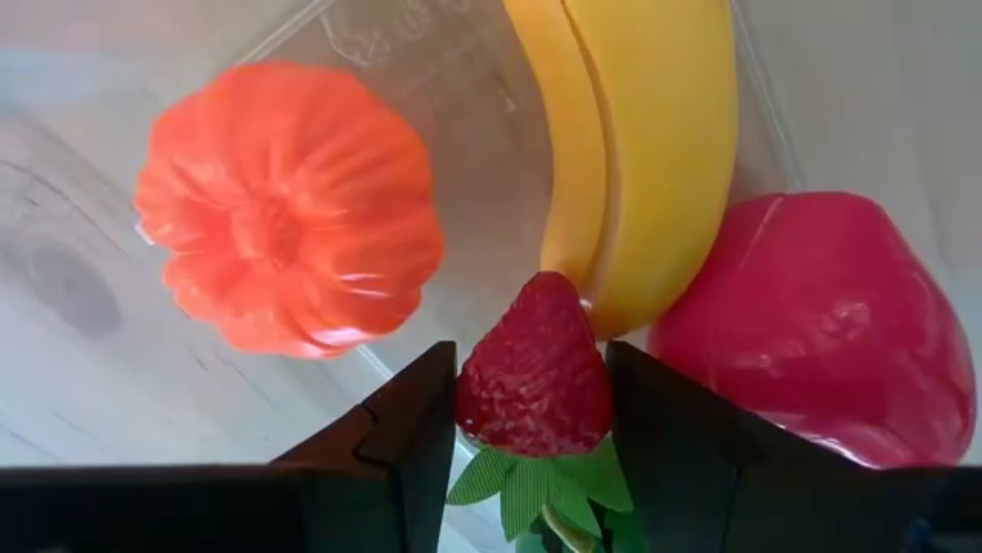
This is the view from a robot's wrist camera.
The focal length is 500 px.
Question: From the gripper, is the yellow banana toward the right or left edge of the image?
Answer: right

Question: How must the yellow banana at column 645, row 139 translate in the camera frame (left/right, up/down, forward/back) to arrive where the orange ribbed fruit at column 284, row 208 is? In centimetres, please. No need to be exact. Count left and down and forward as positive.
Answer: [6, 1, 0]

Question: Which way must the red strawberry at column 534, row 383 move to reach the orange ribbed fruit at column 284, row 208, left or right?
Answer: left

Question: Going from the red fruit at column 820, row 332 to the orange ribbed fruit at column 284, row 208, what are the camera-frame left/right, up/down and forward/back distances? In centimetres, please. No need to be exact. Count left and down and forward as positive.
Answer: [9, -2, 0]

